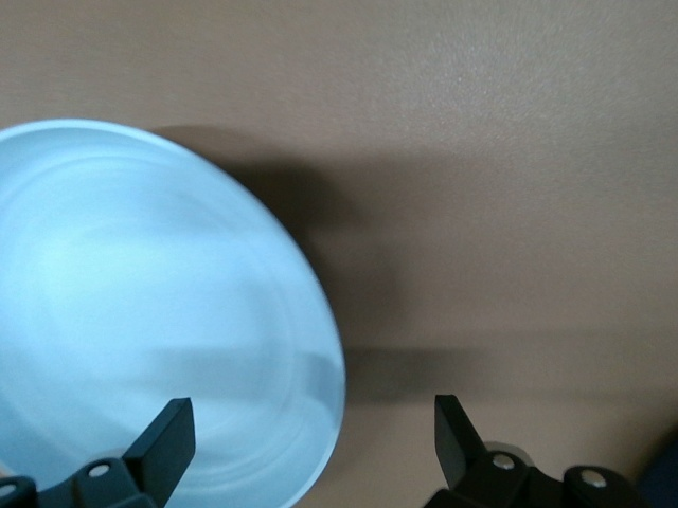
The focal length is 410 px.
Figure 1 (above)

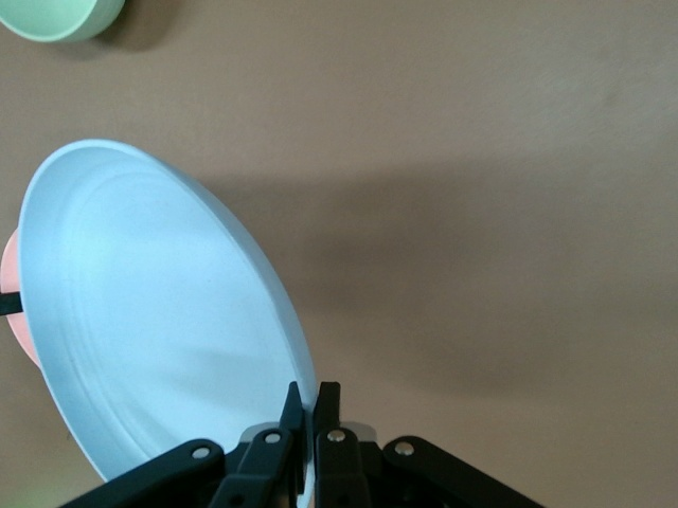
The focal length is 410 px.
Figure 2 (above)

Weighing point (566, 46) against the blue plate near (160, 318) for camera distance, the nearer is the blue plate near (160, 318).
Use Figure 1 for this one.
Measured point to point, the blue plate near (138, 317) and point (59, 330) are 44 millimeters apart.
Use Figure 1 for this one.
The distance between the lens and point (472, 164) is 158 millimeters.
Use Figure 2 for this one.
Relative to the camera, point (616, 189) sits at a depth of 301 millimeters.
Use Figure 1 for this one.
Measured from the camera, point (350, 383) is 192 millimeters away.
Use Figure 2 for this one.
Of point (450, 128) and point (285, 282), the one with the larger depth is point (285, 282).
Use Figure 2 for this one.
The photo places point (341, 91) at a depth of 335 millimeters.
